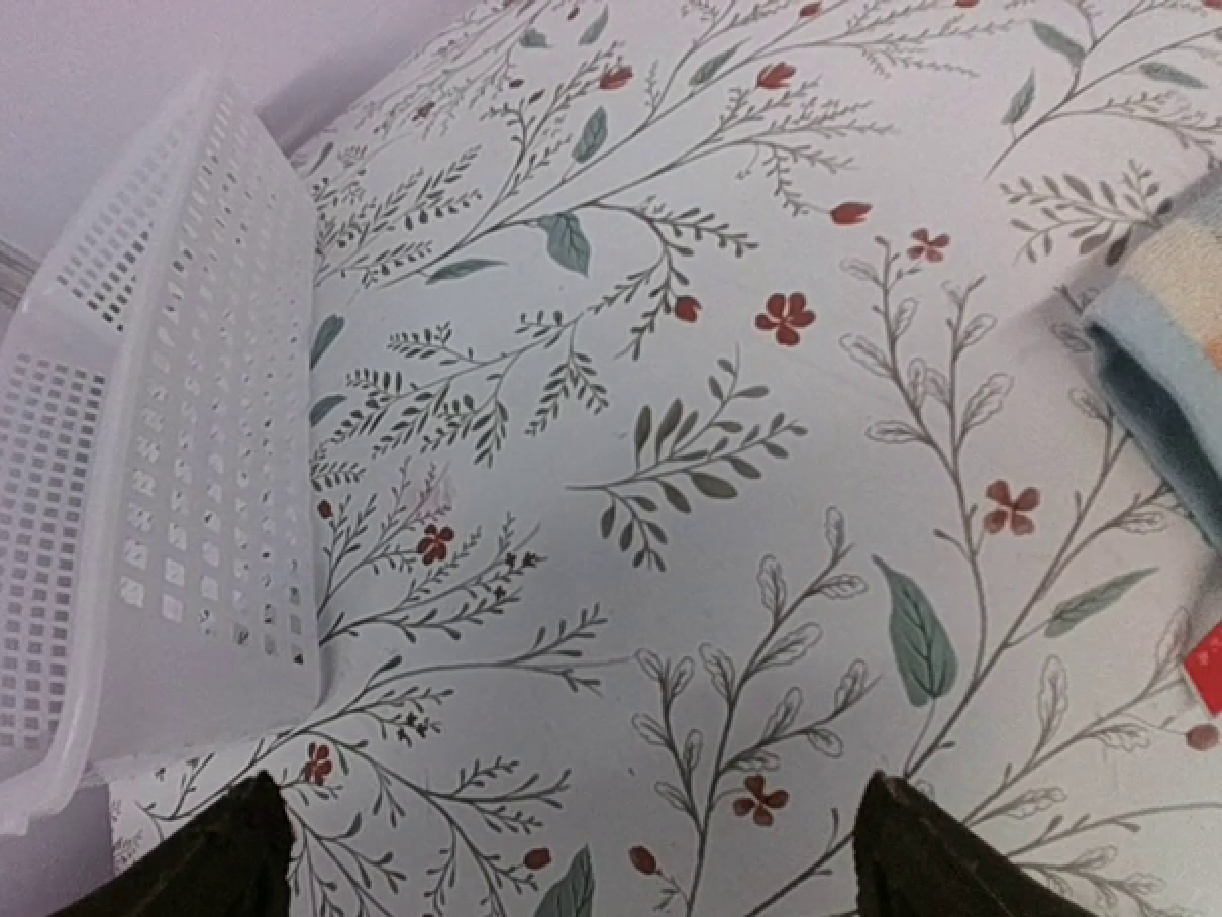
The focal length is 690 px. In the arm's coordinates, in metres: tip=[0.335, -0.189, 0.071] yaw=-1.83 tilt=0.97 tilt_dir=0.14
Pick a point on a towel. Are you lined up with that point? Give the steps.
Towel: pixel (1152, 324)
Going straight down, the gripper lands at: (714, 797)
Offset right in the picture ≈ 0.116 m
Offset up in the picture ≈ 0.080 m
Picture right, in the arm's axes = (cos(yaw), sin(yaw)) = (cos(-1.83), sin(-1.83)) = (-0.256, -0.967)
Picture up, in the arm's axes = (-sin(yaw), cos(yaw)) = (0.967, -0.256)
Move = offset right × picture right + offset up × picture up = 0.116 × (-0.256, -0.967) + 0.080 × (0.967, -0.256) = (0.048, -0.133) m
Goal = tip + move = (0.335, -0.189) + (0.048, -0.133) = (0.383, -0.322) m
Distance to move = √(0.048² + (-0.133)²) = 0.141 m
Lined up (within 0.02 m)? 0.141 ≥ 0.02, so no
